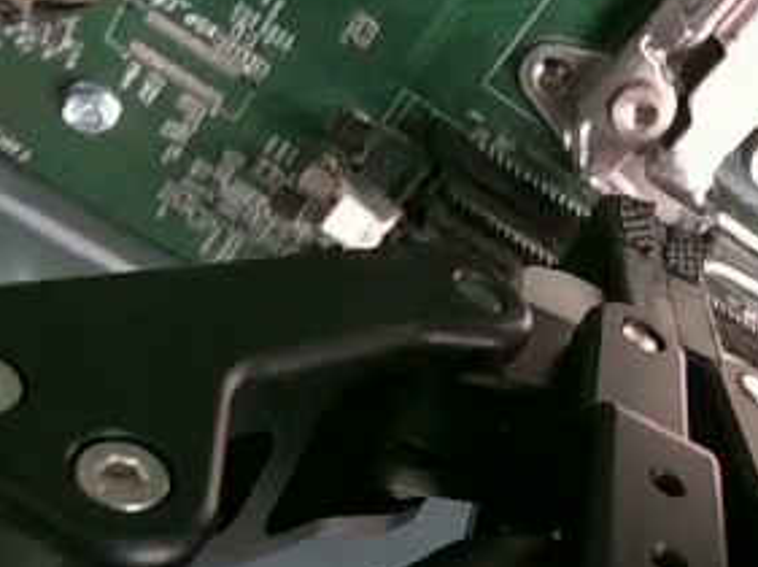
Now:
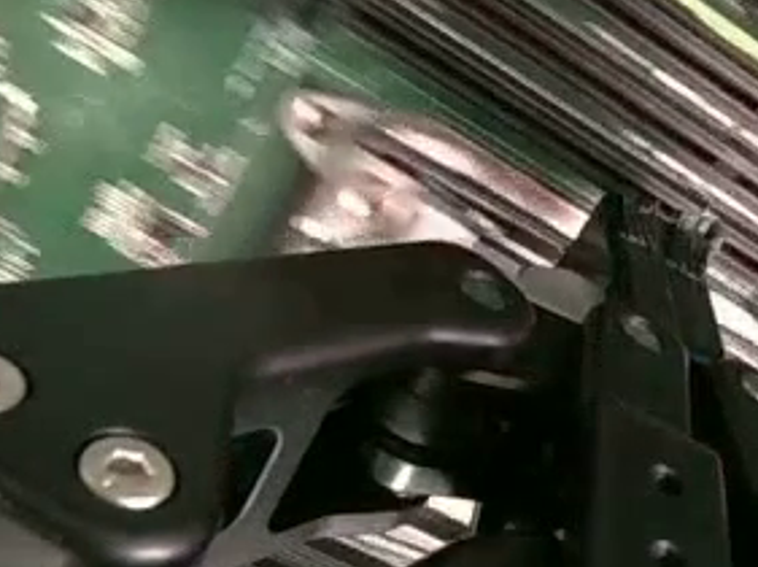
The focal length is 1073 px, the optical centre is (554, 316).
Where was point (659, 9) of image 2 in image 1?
out of view
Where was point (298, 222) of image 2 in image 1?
out of view
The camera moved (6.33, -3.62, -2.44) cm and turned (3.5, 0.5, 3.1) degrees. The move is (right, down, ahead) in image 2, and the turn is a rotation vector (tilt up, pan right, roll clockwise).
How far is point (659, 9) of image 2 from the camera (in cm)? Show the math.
Same point in image 1: out of view, so can't triangulate
Depth by eye ≈ 14.9 cm
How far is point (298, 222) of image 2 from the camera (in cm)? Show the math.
Same point in image 1: out of view, so can't triangulate
Depth by eye ≈ 16.2 cm
